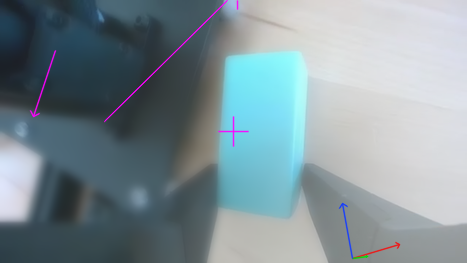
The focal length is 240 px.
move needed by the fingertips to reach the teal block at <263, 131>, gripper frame Looks like 1 mm to the right, 25 mm up and 12 mm back.
